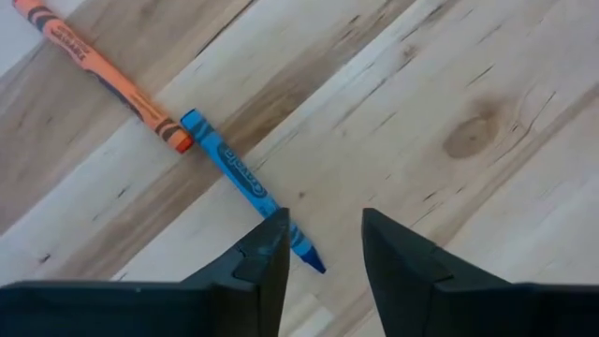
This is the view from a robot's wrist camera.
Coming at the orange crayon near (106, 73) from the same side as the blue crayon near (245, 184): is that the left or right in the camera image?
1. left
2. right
2
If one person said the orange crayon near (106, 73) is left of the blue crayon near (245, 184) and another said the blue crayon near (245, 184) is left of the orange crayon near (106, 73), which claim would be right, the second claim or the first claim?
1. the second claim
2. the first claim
2
